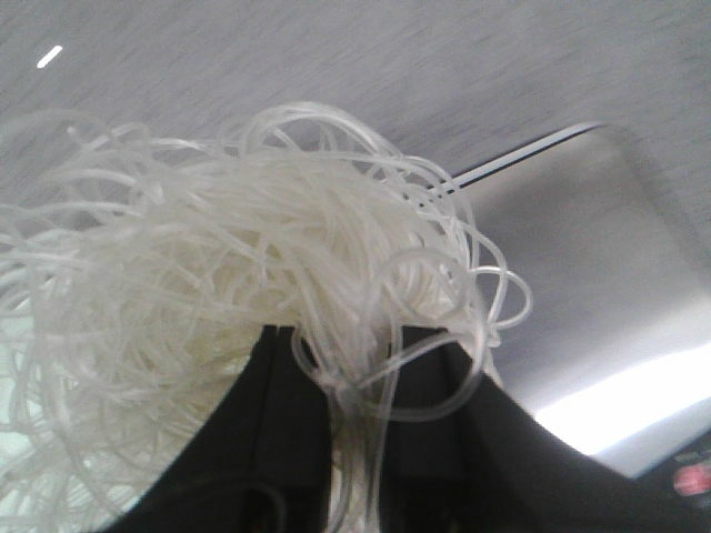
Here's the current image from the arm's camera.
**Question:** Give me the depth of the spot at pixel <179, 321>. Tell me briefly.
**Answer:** Estimated at 136 mm.

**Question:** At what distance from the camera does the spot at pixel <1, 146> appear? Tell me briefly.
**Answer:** About 273 mm.

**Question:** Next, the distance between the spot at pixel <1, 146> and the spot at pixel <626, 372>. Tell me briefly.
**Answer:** Close to 314 mm.

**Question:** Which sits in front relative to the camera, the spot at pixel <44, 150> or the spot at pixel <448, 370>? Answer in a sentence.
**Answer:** It's the spot at pixel <448, 370>.

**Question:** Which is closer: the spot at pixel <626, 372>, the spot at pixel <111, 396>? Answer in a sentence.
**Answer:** Pretty sure it's the spot at pixel <111, 396>.

